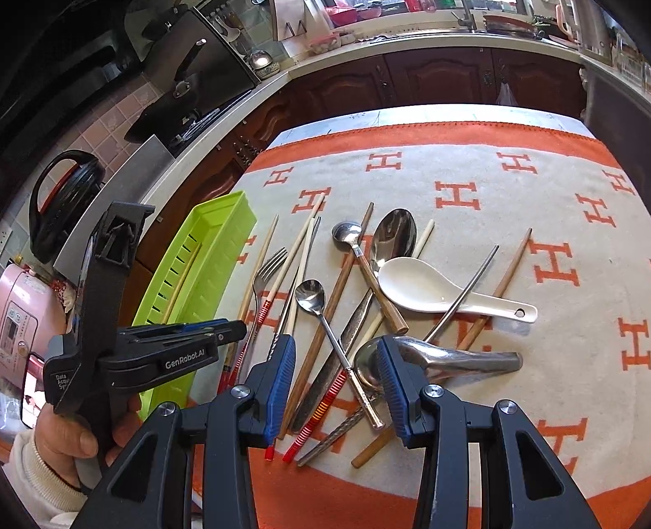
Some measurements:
<question>Is pixel [424, 297] located more distant from the camera compared to pixel [402, 354]? Return a boolean.</question>
<answer>True</answer>
<question>Tell me the distance from the viewpoint to pixel [271, 471].</question>
<answer>5.7 in</answer>
<question>what depth is pixel [447, 271] at</question>
<answer>7.6 in</answer>
<question>How do pixel [412, 471] and pixel [400, 259] compare, which is closer to the camera?</question>
<answer>Pixel [412, 471]</answer>
<question>how far pixel [424, 297] from pixel [412, 471]</question>
<answer>5.0 in</answer>
<question>Pixel [520, 382] is how far from the camera?</question>
<answer>4.7 in</answer>
